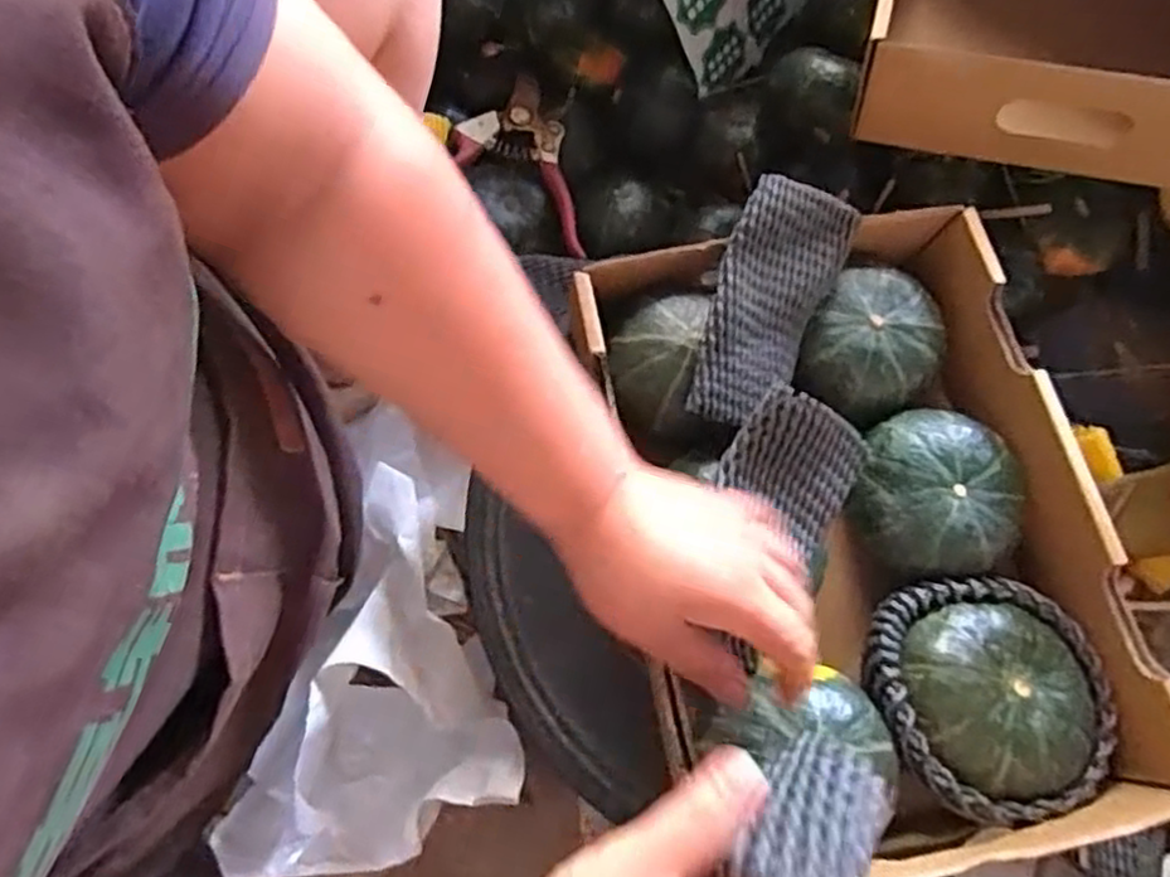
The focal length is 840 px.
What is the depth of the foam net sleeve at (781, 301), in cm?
50.2
